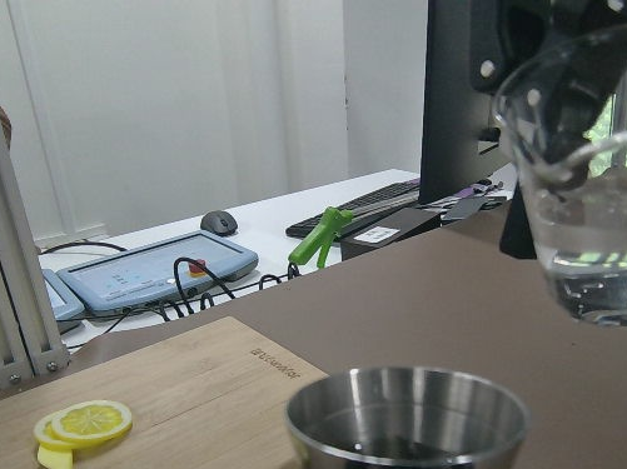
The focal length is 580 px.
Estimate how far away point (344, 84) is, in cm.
232.6
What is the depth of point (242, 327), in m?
0.608
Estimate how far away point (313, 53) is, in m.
2.387
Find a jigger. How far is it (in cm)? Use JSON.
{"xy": [406, 449], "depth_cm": 20.7}
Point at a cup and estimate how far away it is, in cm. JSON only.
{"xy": [608, 118], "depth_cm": 13.0}
